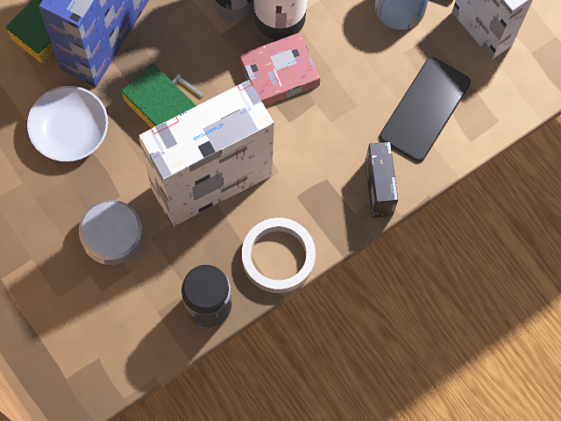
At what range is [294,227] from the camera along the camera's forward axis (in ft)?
6.107

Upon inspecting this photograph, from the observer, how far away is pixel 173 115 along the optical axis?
1892 mm

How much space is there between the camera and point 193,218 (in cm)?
188.7

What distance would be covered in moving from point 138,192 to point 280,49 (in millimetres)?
286

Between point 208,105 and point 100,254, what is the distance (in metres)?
0.273

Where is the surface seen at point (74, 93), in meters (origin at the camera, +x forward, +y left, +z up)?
(1.919, 0.289, 0.165)

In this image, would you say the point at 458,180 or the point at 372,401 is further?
the point at 372,401

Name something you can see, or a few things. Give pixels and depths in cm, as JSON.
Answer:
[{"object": "can", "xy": [110, 232], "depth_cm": 184.3}, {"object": "hex key", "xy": [188, 85], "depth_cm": 193.8}]

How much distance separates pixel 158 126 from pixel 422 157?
16.20 inches

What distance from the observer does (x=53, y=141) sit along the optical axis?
1912 millimetres

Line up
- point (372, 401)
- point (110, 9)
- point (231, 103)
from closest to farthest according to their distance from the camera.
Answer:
1. point (231, 103)
2. point (110, 9)
3. point (372, 401)

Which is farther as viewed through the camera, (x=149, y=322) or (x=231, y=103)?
(x=149, y=322)

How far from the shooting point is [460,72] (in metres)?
1.952

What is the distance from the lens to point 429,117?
1929mm

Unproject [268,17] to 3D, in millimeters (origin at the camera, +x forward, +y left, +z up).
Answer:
(1903, 17, 270)

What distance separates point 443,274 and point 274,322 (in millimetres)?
331

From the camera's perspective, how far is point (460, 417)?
8.130 feet

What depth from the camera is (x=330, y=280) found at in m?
2.548
